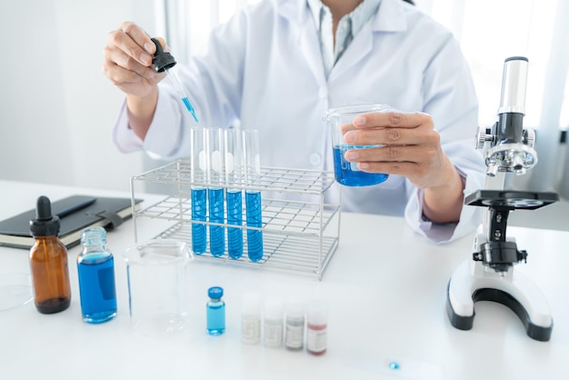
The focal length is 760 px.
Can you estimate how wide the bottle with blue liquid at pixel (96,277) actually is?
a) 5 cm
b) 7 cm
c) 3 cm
c) 3 cm
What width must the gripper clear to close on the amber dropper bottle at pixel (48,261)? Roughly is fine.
3 cm
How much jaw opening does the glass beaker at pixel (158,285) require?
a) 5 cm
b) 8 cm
a) 5 cm
